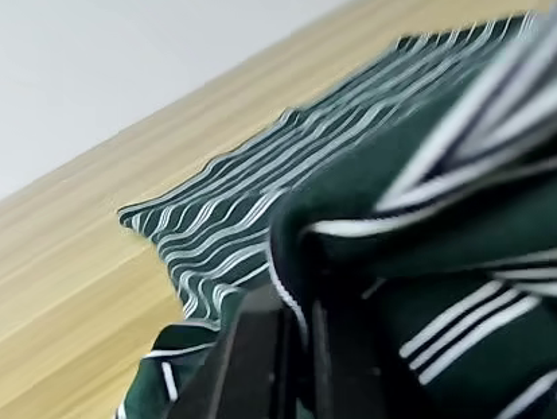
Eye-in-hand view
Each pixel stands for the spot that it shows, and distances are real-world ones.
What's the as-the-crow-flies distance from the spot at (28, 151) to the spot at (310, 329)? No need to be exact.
roughly 0.64 m

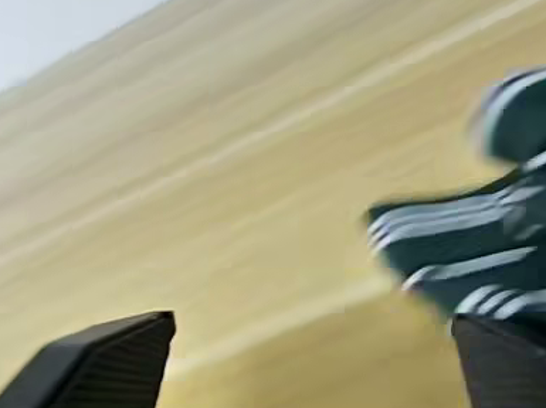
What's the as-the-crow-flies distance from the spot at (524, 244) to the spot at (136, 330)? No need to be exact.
roughly 0.10 m

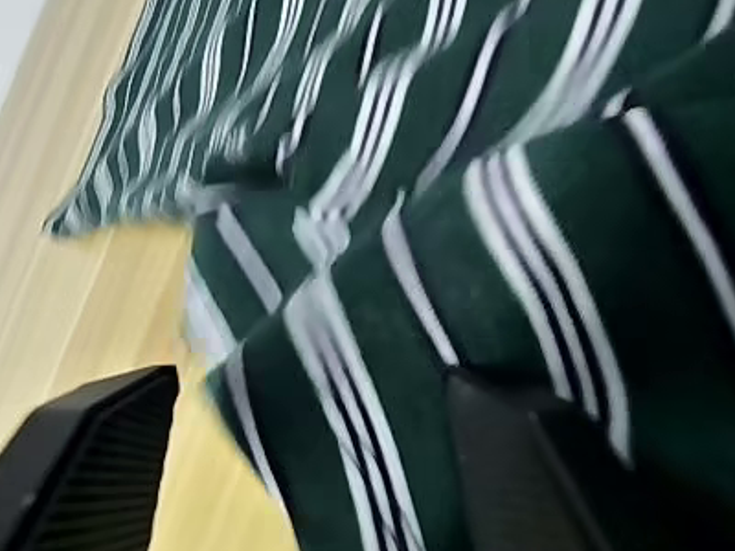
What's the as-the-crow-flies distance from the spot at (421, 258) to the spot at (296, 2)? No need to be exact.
roughly 0.15 m

